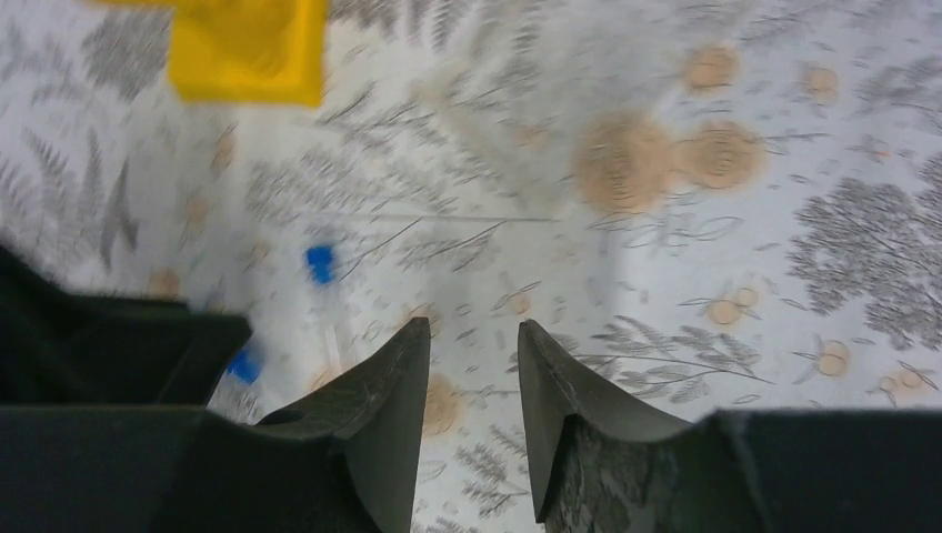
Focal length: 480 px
Would the blue cap located at (319, 254) mostly fit inside a crop of the image's right half? No
Starting from the centre of the picture, which direction leads away from the blue cap located at (319, 254), right or left? Right
